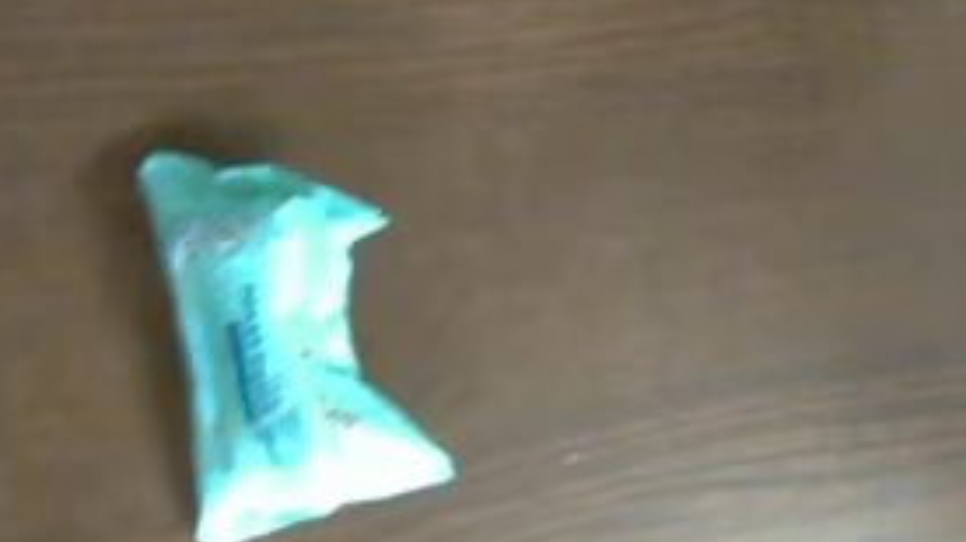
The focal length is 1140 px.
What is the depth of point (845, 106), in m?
0.444
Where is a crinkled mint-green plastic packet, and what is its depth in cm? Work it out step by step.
Position in the image: (309, 449)
Edge pixels: (270, 164), (327, 513)
Size in pixels = sqrt((327 - 270)^2 + (513 - 164)^2) = 354 px
Real size ≈ 11.3 cm
Depth = focal length * real size / size in pixels = 1140 * 11.3 / 354 = 36.4 cm
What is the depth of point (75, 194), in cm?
37.2
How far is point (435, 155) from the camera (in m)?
0.403
